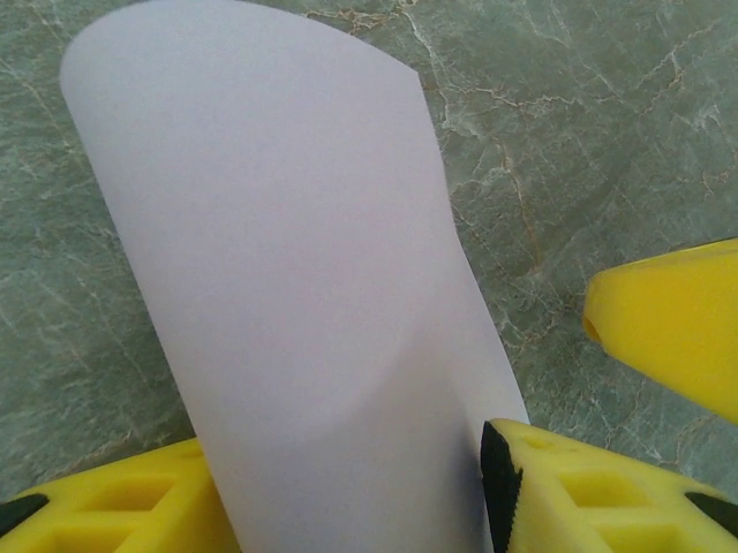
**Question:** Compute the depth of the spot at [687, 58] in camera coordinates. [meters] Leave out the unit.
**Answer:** 0.207

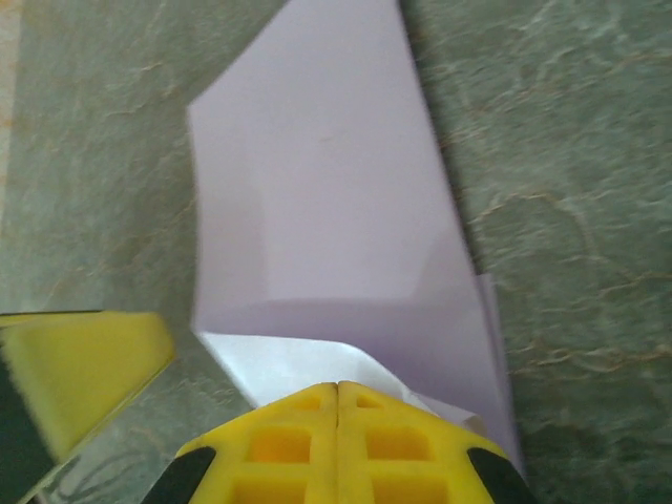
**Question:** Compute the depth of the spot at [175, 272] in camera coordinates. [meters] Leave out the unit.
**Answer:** 0.199

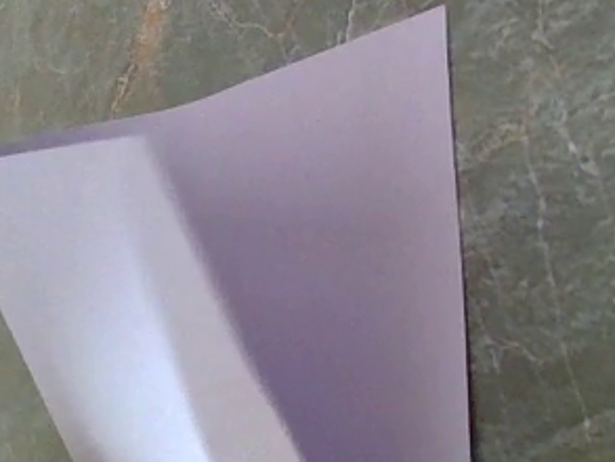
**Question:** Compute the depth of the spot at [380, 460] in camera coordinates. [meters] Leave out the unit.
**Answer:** 0.105

